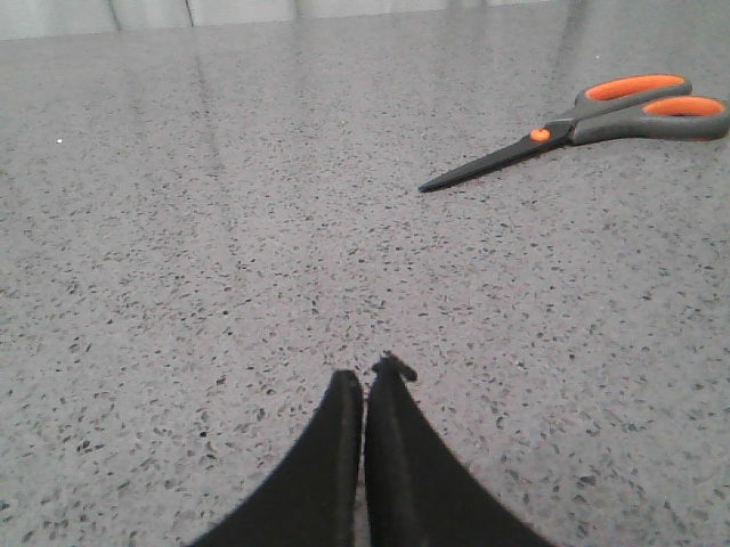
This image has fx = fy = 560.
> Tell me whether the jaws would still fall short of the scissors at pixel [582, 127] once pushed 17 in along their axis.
no
